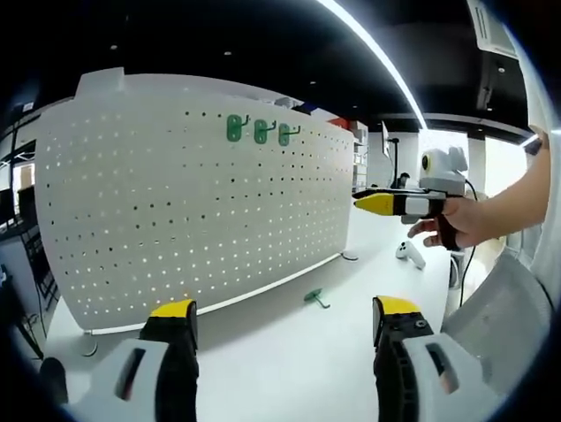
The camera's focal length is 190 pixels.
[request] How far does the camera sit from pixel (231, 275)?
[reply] Approximately 0.318 meters
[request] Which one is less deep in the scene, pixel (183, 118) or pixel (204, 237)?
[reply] Pixel (183, 118)
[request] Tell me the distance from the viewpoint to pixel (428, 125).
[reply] Approximately 3.663 meters
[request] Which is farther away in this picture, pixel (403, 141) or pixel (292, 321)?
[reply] Pixel (403, 141)
